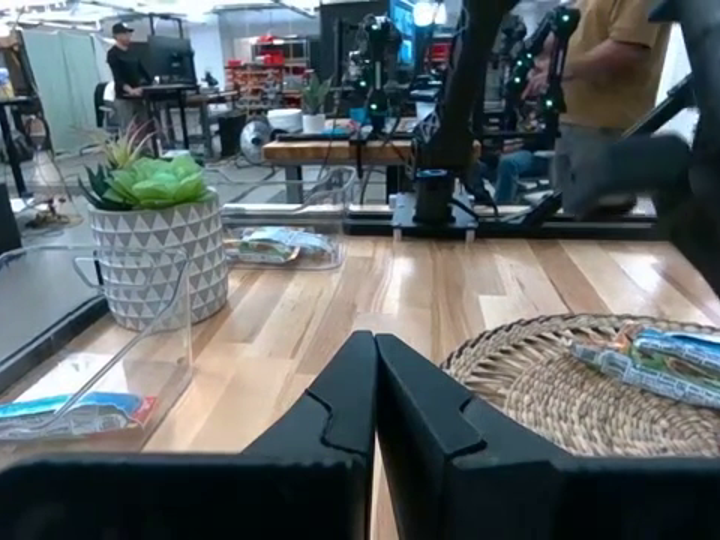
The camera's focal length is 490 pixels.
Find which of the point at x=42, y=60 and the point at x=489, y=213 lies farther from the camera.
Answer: The point at x=42, y=60
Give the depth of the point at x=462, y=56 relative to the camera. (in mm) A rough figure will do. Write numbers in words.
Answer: Five hundred eighty-three millimetres
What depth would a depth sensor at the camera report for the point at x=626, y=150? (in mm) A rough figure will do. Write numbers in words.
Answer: Two hundred twenty-five millimetres
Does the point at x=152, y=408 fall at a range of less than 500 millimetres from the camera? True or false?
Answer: True
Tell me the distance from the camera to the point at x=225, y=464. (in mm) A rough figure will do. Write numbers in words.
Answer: Thirty-five millimetres
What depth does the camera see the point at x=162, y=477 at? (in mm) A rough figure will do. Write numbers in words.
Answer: Thirty-three millimetres
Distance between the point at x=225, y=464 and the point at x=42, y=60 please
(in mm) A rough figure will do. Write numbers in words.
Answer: Five thousand seven hundred forty-one millimetres
